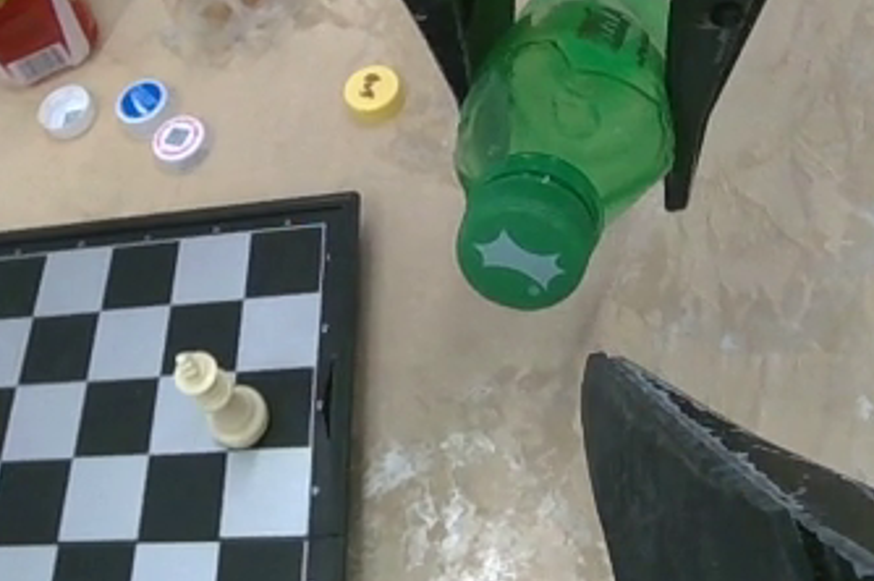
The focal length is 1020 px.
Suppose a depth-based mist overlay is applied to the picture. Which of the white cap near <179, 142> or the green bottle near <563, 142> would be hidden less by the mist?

The green bottle.

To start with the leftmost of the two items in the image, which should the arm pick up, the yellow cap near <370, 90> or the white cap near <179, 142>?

The white cap.

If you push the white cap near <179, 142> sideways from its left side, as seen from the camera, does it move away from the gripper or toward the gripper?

Toward the gripper.

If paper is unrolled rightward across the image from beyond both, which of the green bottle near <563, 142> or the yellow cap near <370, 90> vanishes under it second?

The green bottle.

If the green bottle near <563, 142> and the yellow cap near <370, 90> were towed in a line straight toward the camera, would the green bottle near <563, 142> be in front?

Yes.

